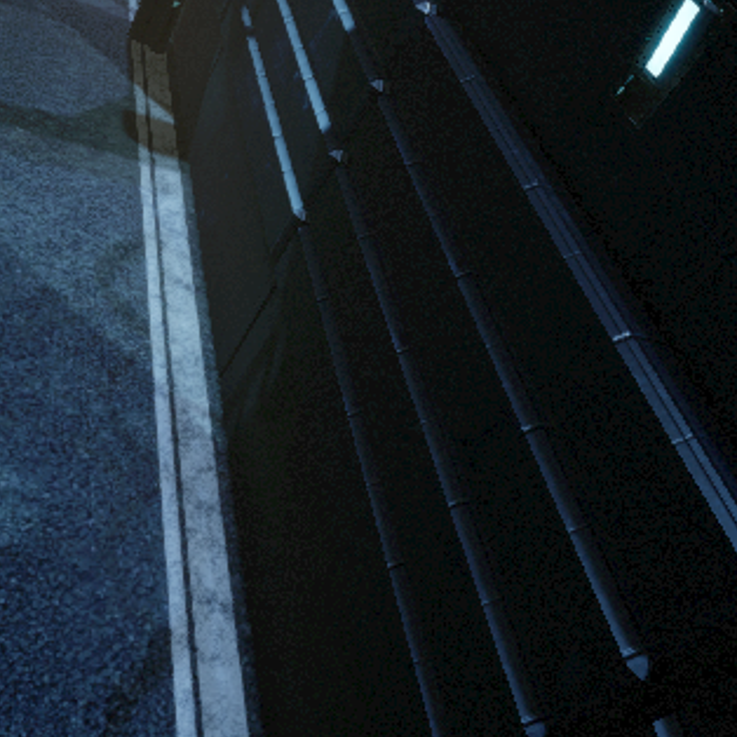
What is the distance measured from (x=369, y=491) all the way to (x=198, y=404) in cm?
441

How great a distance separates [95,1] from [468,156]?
1341 cm

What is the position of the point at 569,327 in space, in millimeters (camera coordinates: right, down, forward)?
(1333, -283, 4829)

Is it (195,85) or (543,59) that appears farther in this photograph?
(195,85)

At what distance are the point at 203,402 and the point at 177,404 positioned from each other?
364 mm

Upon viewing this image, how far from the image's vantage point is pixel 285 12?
10235 millimetres

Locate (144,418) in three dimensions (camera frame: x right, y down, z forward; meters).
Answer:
(-2.76, 0.58, 9.87)

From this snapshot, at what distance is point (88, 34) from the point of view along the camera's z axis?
15.0 m

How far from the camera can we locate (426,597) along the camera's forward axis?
579 cm

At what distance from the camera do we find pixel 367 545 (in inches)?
259

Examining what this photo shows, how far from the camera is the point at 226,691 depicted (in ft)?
27.1

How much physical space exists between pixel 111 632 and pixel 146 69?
1141 centimetres

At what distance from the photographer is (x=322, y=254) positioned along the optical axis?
8.07 m

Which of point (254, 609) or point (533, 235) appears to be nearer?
point (533, 235)

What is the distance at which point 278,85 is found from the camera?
391 inches

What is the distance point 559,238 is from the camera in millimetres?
5043

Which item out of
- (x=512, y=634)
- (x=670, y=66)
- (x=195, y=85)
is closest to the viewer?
(x=670, y=66)

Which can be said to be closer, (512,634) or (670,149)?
(670,149)

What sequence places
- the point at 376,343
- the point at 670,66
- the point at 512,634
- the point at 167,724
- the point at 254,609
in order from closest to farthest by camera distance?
1. the point at 670,66
2. the point at 512,634
3. the point at 376,343
4. the point at 167,724
5. the point at 254,609

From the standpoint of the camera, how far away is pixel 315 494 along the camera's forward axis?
7916 mm

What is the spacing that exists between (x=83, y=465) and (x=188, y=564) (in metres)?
1.65

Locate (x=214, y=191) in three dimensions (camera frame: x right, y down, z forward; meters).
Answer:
(-2.44, -2.91, 12.21)

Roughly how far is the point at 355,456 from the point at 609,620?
306 centimetres
